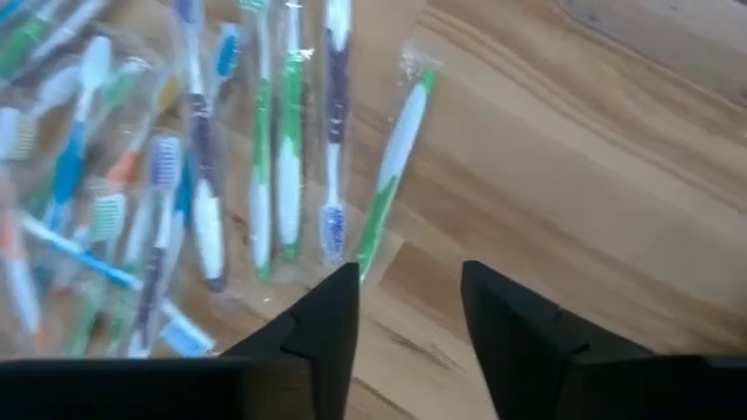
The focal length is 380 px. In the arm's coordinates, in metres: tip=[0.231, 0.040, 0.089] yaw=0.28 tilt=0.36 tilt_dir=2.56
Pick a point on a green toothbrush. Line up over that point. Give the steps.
Green toothbrush: at (400, 145)
Going straight down, the gripper lands at: (444, 228)
Offset right in the image: about -0.024 m
Offset up in the image: about 0.044 m
Image right, in the arm's axes = (cos(yaw), sin(yaw)) = (cos(0.28), sin(0.28)) = (0.961, 0.276)
Image up, in the arm's axes = (-sin(yaw), cos(yaw)) = (-0.276, 0.961)
Move = offset right * image right + offset up * image up = -0.024 * (0.961, 0.276) + 0.044 * (-0.276, 0.961) = (-0.035, 0.036) m
Target = tip + move = (0.231, 0.040) + (-0.035, 0.036) = (0.196, 0.076) m
Distance to move = sqrt((-0.035)^2 + 0.036^2) = 0.050 m
Lined up already (within 0.02 m)? 0.050 >= 0.02, so no
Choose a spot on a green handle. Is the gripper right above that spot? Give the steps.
Green handle: at (382, 203)
Going straight down, the gripper lands at: (444, 228)
Offset right in the image: about -0.034 m
Offset up in the image: about 0.013 m
Image right, in the arm's axes = (cos(yaw), sin(yaw)) = (cos(0.28), sin(0.28)) = (0.961, 0.276)
Image up, in the arm's axes = (-sin(yaw), cos(yaw)) = (-0.276, 0.961)
Move = offset right * image right + offset up * image up = -0.034 * (0.961, 0.276) + 0.013 * (-0.276, 0.961) = (-0.036, 0.003) m
Target = tip + move = (0.231, 0.040) + (-0.036, 0.003) = (0.195, 0.043) m
Distance to move = sqrt((-0.036)^2 + 0.003^2) = 0.036 m
Lined up (within 0.02 m)? 0.036 >= 0.02, so no
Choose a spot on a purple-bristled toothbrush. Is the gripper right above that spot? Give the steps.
Purple-bristled toothbrush: at (211, 205)
Going straight down, the gripper lands at: (444, 228)
Offset right in the image: about -0.136 m
Offset up in the image: about 0.010 m
Image right, in the arm's axes = (cos(yaw), sin(yaw)) = (cos(0.28), sin(0.28)) = (0.961, 0.276)
Image up, in the arm's axes = (-sin(yaw), cos(yaw)) = (-0.276, 0.961)
Move = offset right * image right + offset up * image up = -0.136 * (0.961, 0.276) + 0.010 * (-0.276, 0.961) = (-0.133, -0.028) m
Target = tip + move = (0.231, 0.040) + (-0.133, -0.028) = (0.098, 0.012) m
Distance to move = sqrt((-0.133)^2 + (-0.028)^2) = 0.136 m
Lined up (within 0.02 m)? 0.136 >= 0.02, so no
